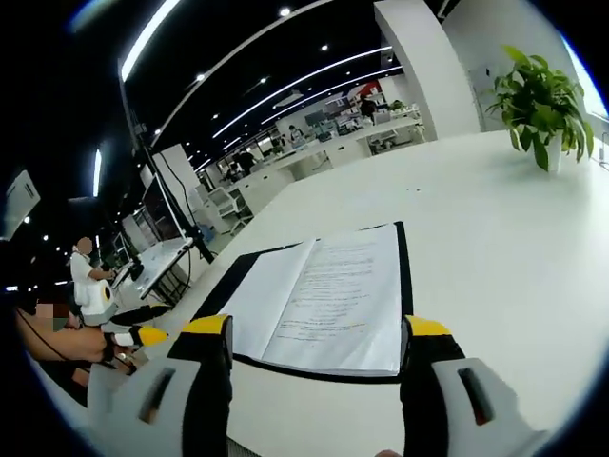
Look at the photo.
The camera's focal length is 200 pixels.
(1) Farther one, the spot at [376, 251] or the spot at [421, 287]?
Solution: The spot at [376, 251].
(2) 74 centimeters: is the spot at [280, 252] farther than that from the camera? (yes/no)
Solution: No.
(3) Which of the two, the folder seen at [228, 281] or the spot at [324, 149], is further from the camera?
Solution: The spot at [324, 149].
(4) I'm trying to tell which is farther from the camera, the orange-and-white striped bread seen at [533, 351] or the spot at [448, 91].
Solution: This image doesn't seem to have an orange-and-white striped bread in it.
